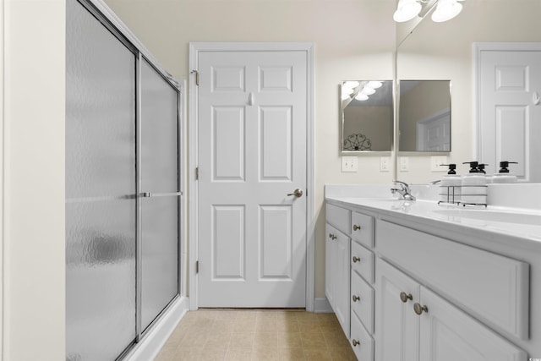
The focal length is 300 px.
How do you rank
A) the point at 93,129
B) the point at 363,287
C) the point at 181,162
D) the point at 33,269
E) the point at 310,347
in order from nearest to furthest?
the point at 33,269, the point at 93,129, the point at 363,287, the point at 310,347, the point at 181,162

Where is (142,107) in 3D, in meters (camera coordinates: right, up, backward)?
(-0.66, 0.37, -1.56)

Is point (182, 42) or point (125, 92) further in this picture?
point (182, 42)

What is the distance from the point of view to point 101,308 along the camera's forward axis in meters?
1.13

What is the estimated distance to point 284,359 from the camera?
158 cm

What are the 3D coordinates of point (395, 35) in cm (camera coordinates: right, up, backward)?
(92, 107, -222)

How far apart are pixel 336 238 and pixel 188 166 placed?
3.84 feet

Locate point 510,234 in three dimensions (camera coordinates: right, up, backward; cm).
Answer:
(38, -9, -48)

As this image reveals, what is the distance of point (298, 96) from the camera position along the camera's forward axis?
7.30 ft

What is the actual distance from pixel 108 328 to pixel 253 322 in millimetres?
1029

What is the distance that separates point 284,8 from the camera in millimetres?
2221

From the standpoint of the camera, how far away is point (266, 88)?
2232 millimetres

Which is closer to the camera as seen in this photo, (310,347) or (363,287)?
(363,287)

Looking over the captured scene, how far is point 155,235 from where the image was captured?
1.74 m

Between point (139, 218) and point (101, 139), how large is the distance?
0.50 metres

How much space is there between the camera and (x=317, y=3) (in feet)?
7.30

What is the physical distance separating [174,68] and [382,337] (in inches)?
83.8

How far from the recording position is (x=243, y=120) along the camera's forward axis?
2230mm

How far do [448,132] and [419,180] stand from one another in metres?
0.39

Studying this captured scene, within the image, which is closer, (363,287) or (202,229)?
(363,287)

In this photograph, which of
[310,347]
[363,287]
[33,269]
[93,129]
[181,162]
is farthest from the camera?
[181,162]

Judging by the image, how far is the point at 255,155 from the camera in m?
2.22

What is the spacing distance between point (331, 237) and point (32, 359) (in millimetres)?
1617
